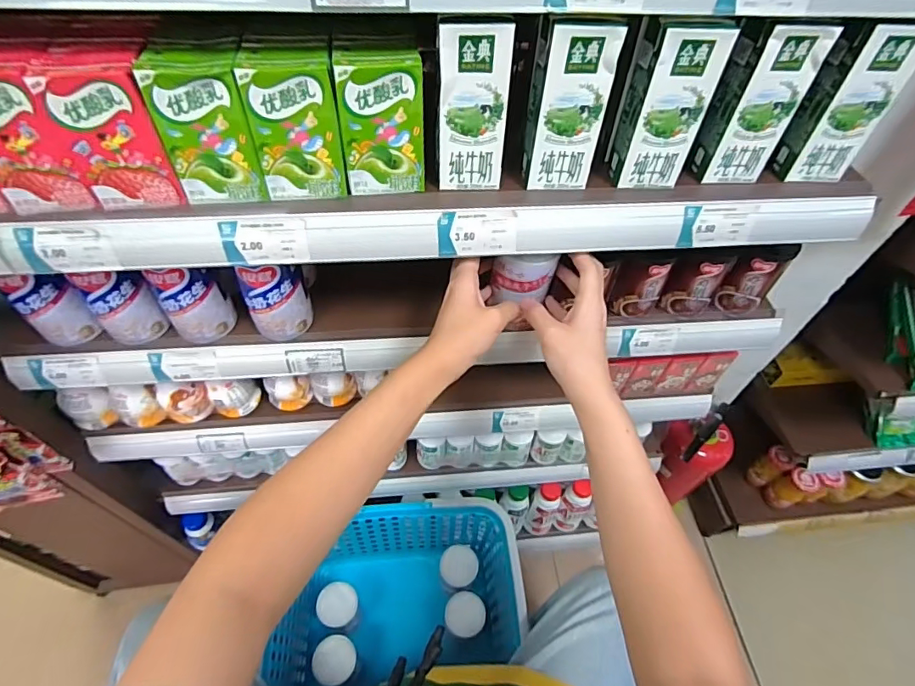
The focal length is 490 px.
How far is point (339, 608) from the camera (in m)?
0.817
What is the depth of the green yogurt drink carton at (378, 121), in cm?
40.3
